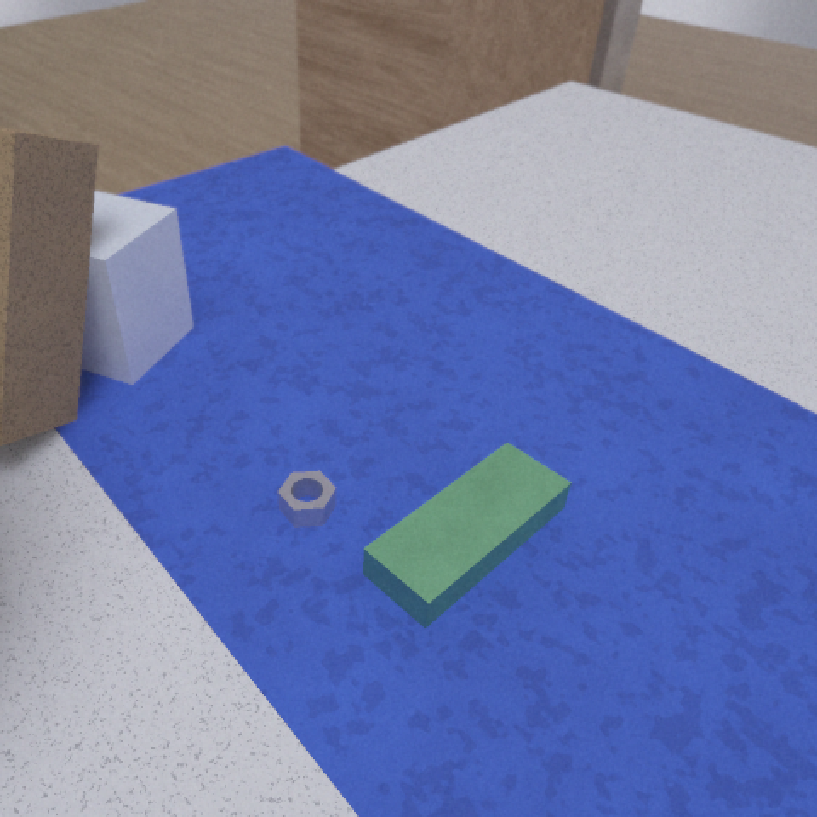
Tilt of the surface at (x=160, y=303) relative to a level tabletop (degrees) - 90 degrees
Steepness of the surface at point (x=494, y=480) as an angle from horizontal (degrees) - 0 degrees
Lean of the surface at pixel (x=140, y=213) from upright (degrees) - 90 degrees
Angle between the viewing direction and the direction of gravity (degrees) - 50 degrees
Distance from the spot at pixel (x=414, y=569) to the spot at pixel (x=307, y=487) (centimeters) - 6 cm
